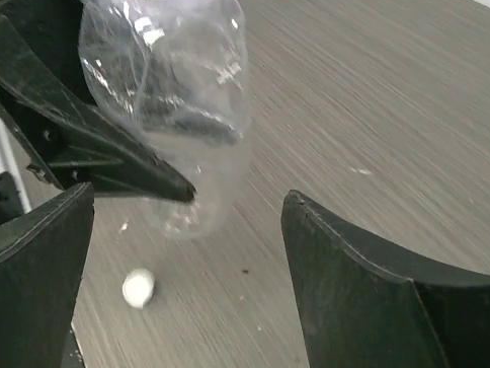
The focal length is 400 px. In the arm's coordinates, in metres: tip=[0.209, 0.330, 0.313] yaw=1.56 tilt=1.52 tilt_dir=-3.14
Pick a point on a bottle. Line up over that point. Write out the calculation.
Bottle: at (163, 52)
Spot straight below the gripper: (256, 349)
Offset right in the image ≈ 0.003 m
Offset up in the image ≈ 0.029 m
Image right, in the arm's axes = (cos(yaw), sin(yaw)) = (cos(1.56), sin(1.56)) = (0.011, 1.000)
Image up, in the arm's axes = (-sin(yaw), cos(yaw)) = (-1.000, 0.011)
Move = offset right * image right + offset up * image up = 0.003 * (0.011, 1.000) + 0.029 * (-1.000, 0.011) = (-0.029, 0.003) m
Target = tip + move = (0.209, 0.330) + (-0.029, 0.003) = (0.180, 0.333) m
Length of the move = sqrt((-0.029)^2 + 0.003^2) = 0.029 m
Lined up before the move (within 0.02 m)? 0.029 >= 0.02, so no
